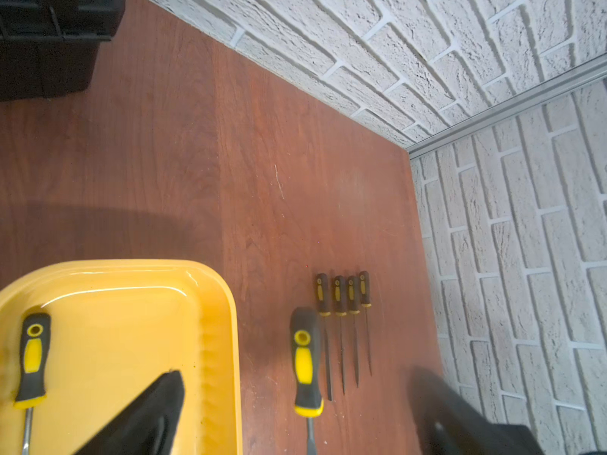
[request] camera to the handle at pixel (36, 324) distance pls
Tell me briefly.
[reply] I'd say 19.4 cm.
[request] The handle at pixel (36, 324) - right of the hand or not?
[reply] nope
